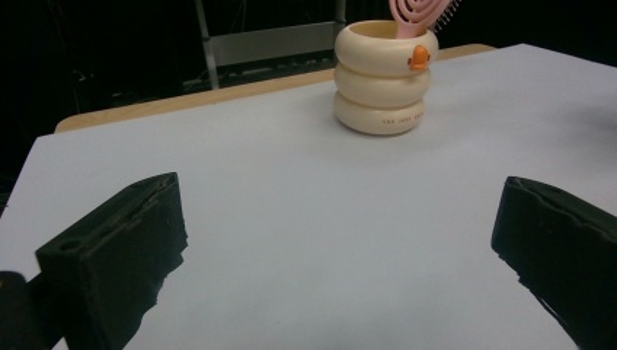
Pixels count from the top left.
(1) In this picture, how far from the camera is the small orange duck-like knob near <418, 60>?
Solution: 11.4 inches
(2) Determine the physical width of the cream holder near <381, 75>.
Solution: 3.9 inches
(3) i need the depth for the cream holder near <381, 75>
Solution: 11.9 inches
